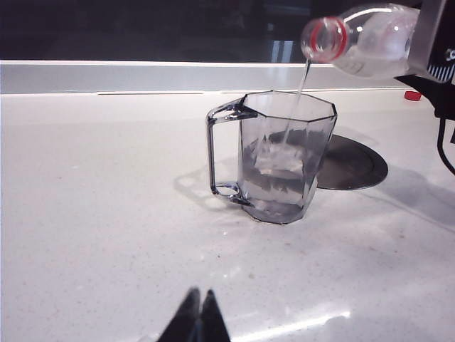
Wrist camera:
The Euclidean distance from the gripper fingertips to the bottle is 23.8 centimeters.
